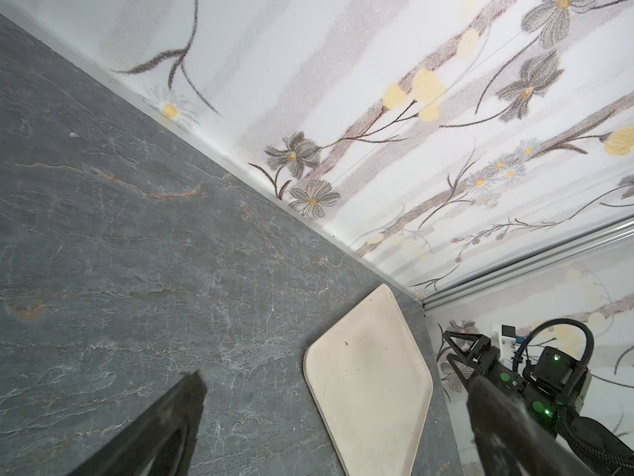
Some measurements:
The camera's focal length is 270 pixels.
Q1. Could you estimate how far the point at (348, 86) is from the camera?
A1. 41.1 cm.

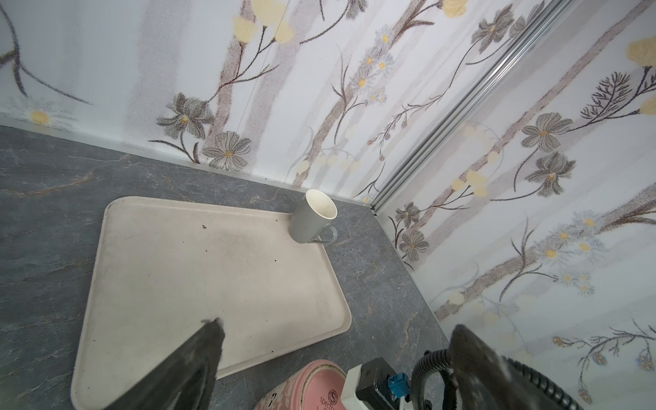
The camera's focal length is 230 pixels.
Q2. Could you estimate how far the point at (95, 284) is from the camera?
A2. 27.3 cm.

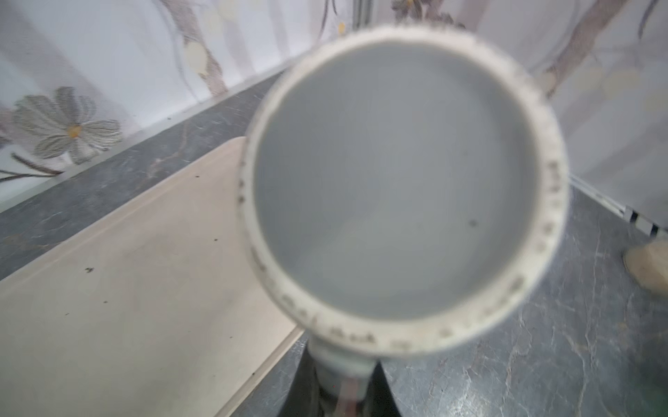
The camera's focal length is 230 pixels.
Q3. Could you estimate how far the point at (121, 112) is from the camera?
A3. 37.1 cm.

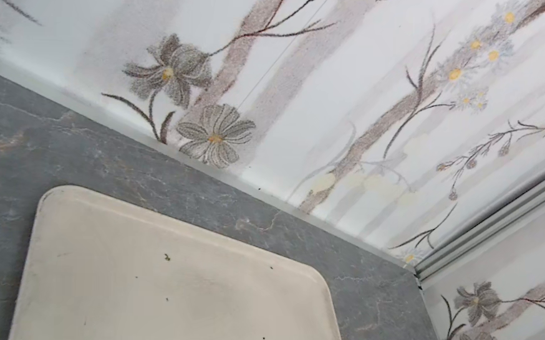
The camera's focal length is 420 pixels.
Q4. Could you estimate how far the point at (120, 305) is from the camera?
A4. 39.5 cm.

